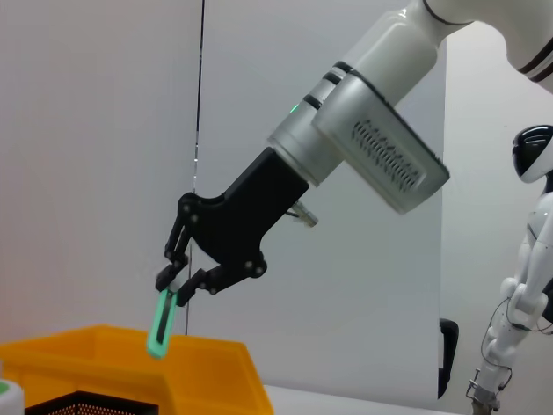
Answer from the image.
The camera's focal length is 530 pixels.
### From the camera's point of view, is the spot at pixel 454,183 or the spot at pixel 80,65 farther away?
spot at pixel 454,183

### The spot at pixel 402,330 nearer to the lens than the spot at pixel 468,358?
yes

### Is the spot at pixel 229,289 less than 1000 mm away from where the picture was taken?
yes

